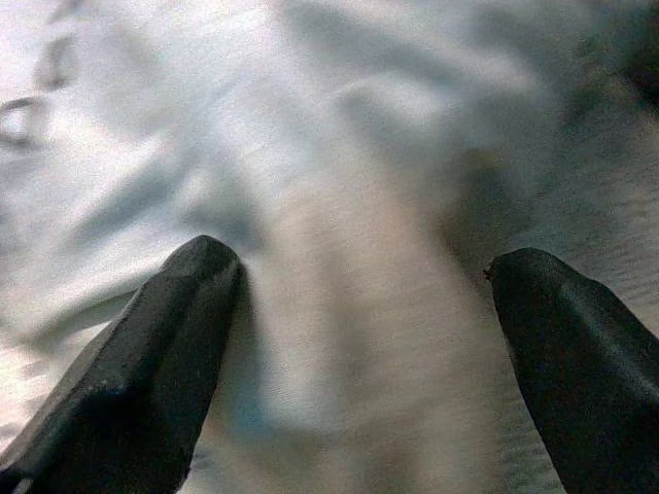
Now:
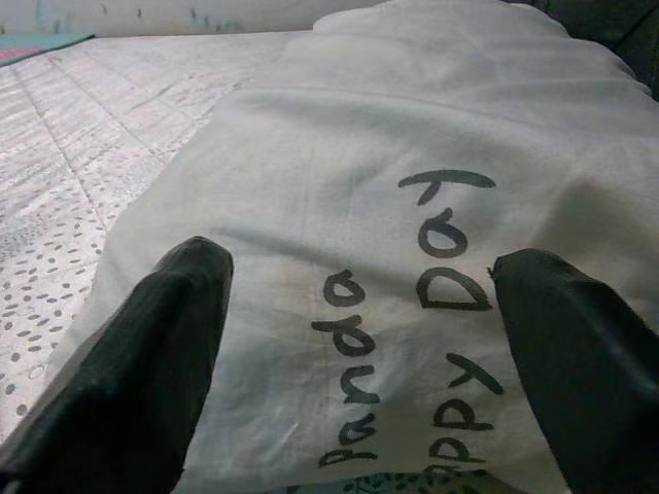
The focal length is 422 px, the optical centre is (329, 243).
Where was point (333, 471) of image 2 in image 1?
out of view
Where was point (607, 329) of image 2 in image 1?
on the gripper
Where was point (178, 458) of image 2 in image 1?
on the gripper
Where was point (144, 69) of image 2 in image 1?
out of view
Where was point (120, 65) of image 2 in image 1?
out of view
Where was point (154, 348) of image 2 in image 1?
on the gripper
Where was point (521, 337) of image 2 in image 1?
on the gripper
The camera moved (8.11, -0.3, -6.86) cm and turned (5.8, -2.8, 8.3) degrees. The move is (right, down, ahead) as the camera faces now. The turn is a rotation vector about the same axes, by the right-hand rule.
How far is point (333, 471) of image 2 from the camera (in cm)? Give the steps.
Match in image 1: out of view, so can't triangulate
Depth ≈ 17.9 cm
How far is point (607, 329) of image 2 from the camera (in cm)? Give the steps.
Match in image 1: it moves with the camera, so can't triangulate
Depth ≈ 6.5 cm
